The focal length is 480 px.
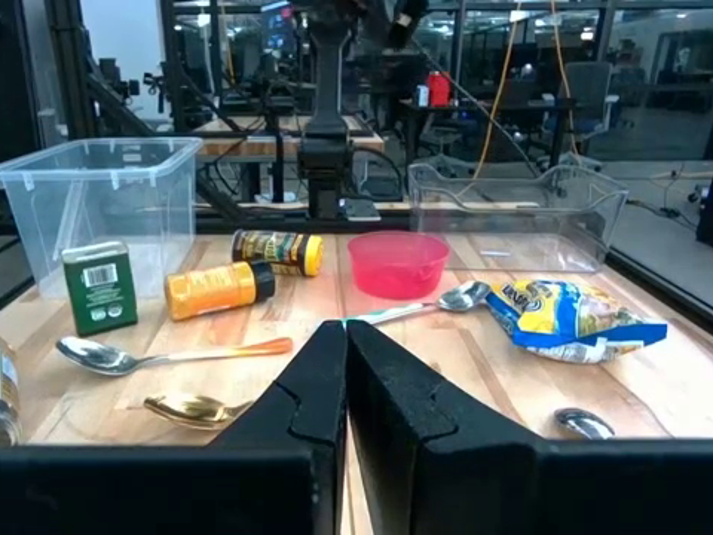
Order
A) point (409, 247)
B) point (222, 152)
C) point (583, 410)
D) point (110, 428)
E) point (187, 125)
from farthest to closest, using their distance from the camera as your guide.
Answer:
point (187, 125) → point (222, 152) → point (409, 247) → point (583, 410) → point (110, 428)

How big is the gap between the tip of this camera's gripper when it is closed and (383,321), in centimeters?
39.2

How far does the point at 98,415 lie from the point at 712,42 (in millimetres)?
5897

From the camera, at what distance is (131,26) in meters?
3.14

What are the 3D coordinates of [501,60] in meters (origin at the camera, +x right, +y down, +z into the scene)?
(1.298, -1.876, 4.457)

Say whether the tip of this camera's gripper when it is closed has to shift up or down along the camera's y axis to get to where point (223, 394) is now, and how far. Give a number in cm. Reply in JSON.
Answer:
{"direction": "down", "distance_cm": 8.3}

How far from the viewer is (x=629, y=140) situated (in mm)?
5047

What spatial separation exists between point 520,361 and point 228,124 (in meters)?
1.76

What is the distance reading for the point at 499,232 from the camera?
0.63 meters

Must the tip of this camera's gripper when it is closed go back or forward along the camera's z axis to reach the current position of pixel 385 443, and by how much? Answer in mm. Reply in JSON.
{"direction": "back", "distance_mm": 35}

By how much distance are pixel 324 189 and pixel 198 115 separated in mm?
1606

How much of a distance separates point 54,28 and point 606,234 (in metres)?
0.77

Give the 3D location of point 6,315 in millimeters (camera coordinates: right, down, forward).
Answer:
(-372, 51, 475)

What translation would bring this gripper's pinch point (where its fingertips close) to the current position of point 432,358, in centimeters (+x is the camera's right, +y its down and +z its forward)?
(6.7, 6.4, 33.2)

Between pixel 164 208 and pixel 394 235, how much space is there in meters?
0.28

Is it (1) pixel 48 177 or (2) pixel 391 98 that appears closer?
(1) pixel 48 177

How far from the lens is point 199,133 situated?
1885 mm

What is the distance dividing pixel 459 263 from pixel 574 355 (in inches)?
9.34

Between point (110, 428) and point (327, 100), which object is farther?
point (327, 100)

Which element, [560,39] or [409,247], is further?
[560,39]

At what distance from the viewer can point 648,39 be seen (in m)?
4.73

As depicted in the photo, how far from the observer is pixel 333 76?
0.74 metres

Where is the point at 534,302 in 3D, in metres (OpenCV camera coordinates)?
(0.159, 0.032, 0.452)

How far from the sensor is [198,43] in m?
3.17

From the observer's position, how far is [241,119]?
2085 millimetres

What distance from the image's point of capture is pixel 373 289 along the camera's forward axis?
55.7cm

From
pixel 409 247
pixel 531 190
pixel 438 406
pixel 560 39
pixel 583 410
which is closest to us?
pixel 438 406
